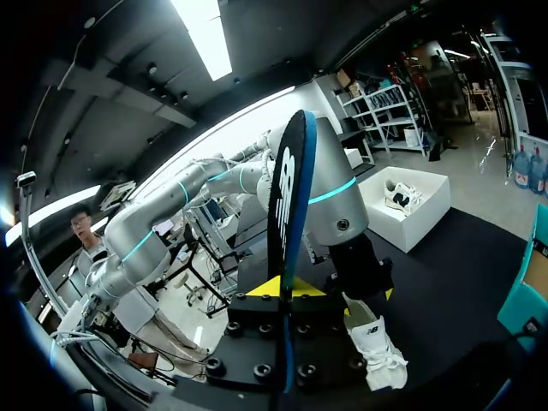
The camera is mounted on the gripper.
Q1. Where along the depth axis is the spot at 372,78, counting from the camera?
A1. roughly 247 cm

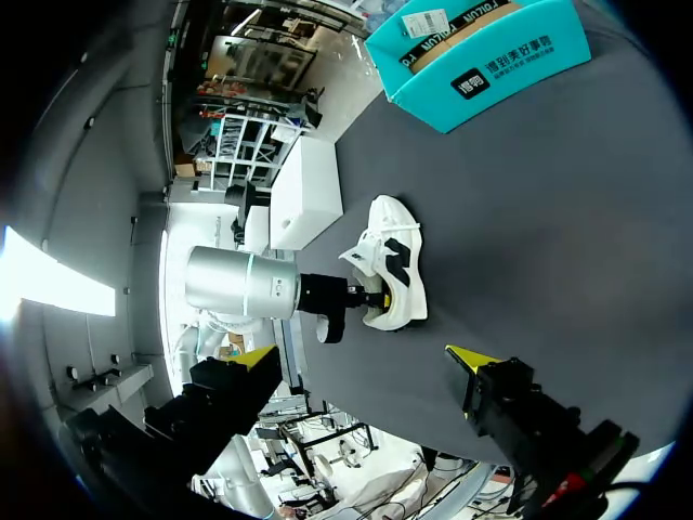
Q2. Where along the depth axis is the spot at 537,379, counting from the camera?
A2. roughly 25 cm

